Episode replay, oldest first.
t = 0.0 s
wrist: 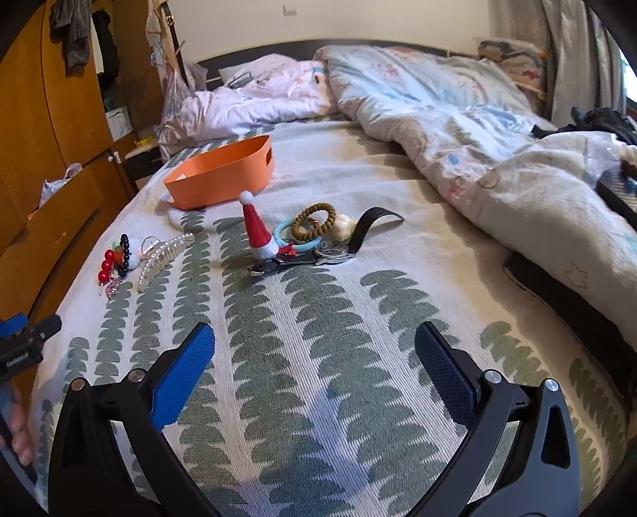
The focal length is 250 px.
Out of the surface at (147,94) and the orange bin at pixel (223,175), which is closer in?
Should be the orange bin at pixel (223,175).
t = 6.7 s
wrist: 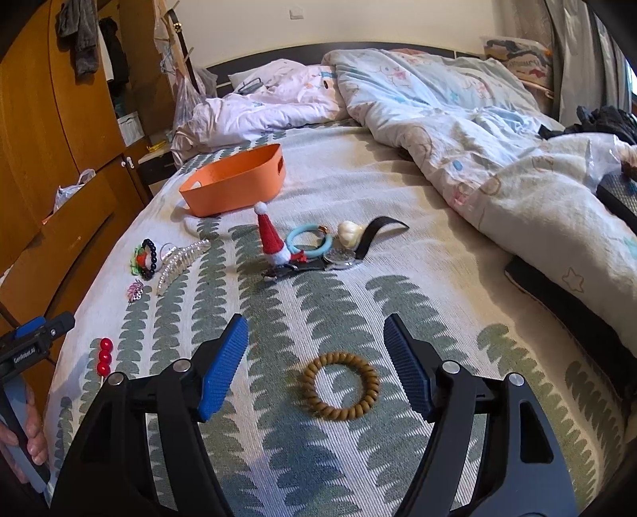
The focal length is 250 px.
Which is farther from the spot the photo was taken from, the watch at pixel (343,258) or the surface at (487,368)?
The farther one is the watch at pixel (343,258).
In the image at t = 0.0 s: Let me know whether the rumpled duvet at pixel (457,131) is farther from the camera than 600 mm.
No.
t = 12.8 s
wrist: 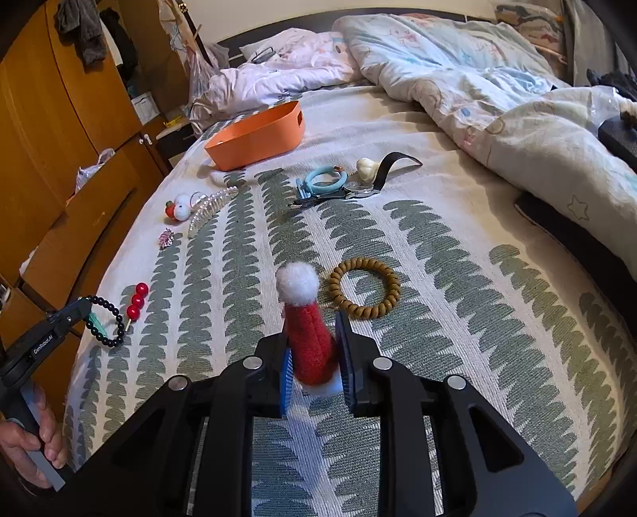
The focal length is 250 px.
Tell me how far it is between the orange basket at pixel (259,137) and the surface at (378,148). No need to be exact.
Roughly 205 mm in a straight line.
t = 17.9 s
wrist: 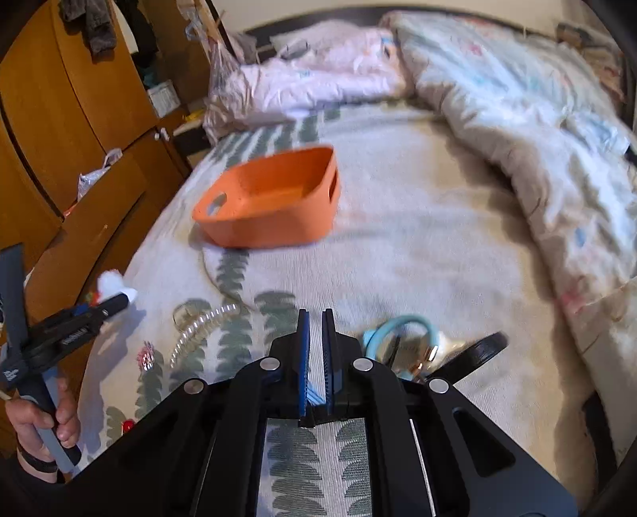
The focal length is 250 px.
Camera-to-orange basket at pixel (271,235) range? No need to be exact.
About 285 mm from the camera.
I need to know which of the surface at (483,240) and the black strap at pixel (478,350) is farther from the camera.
Farther: the surface at (483,240)
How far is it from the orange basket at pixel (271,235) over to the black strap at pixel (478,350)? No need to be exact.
Approximately 241 mm.
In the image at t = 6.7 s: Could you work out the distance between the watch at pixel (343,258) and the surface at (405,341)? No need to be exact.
Looks like 190 mm.
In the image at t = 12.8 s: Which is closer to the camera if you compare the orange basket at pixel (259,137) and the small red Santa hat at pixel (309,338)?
The nearer one is the small red Santa hat.
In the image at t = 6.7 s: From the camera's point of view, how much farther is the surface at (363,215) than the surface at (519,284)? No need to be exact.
118 mm behind.
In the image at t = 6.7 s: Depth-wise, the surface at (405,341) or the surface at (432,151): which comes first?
The surface at (405,341), by the look of it.
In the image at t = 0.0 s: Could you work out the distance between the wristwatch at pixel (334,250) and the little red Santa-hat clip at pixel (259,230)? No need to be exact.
Around 80 mm, point to point.
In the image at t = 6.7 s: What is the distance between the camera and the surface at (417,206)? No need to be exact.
I'd estimate 331 mm.
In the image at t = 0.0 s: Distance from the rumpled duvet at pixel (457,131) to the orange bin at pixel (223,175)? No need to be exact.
Around 397 mm.
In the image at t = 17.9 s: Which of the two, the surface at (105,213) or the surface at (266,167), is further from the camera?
That's the surface at (105,213).
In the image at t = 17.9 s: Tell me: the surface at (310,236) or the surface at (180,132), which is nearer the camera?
The closer one is the surface at (310,236).
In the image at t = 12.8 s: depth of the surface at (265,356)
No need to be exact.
85 mm from the camera.
